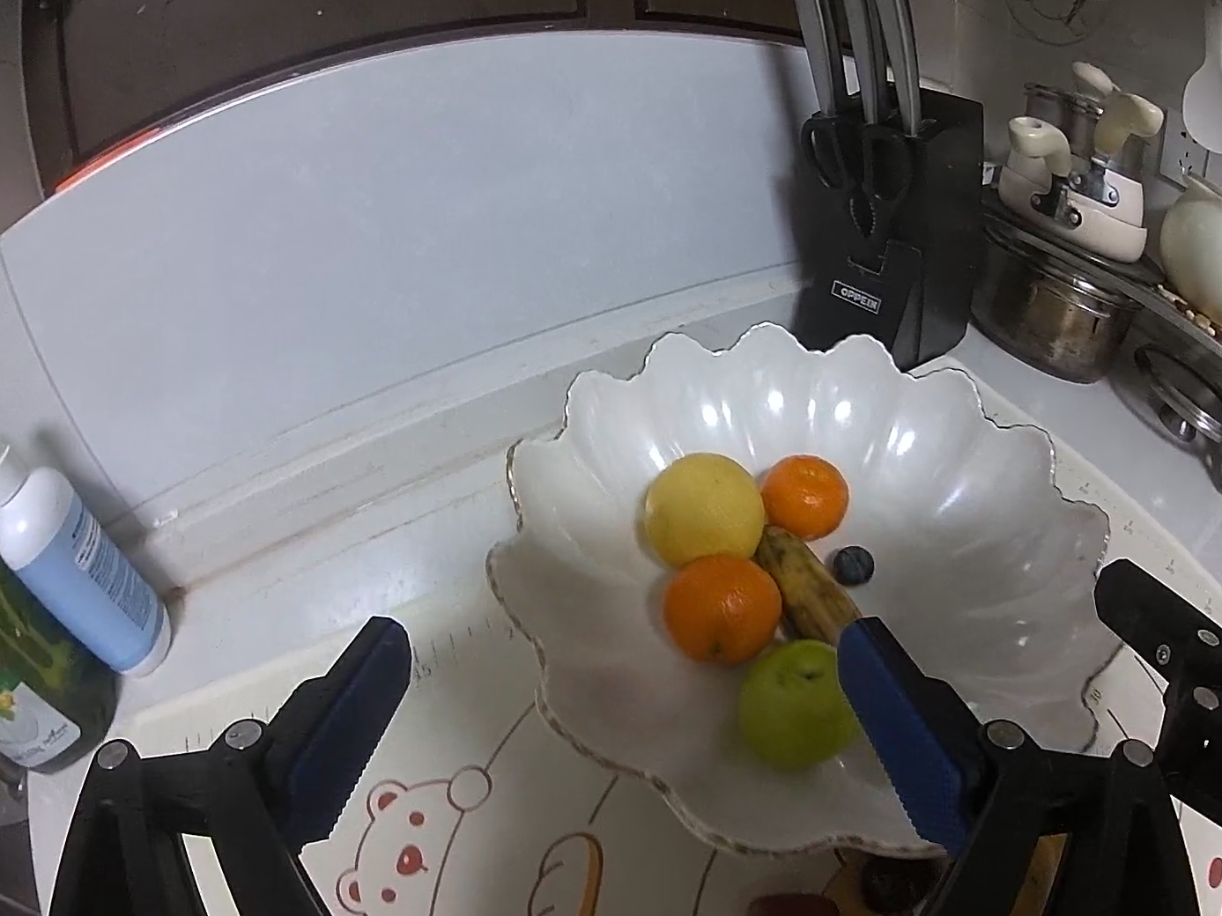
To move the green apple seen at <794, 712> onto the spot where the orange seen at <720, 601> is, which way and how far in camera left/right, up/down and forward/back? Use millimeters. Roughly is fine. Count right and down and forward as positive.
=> -21, -32, +36
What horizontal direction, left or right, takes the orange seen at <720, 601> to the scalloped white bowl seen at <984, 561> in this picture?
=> right
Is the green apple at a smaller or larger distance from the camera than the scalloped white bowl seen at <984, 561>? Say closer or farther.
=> closer
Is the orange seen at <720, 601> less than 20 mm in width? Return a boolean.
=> false
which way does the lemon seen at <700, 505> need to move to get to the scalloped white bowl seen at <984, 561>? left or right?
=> right
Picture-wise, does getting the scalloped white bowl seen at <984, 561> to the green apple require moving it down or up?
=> down
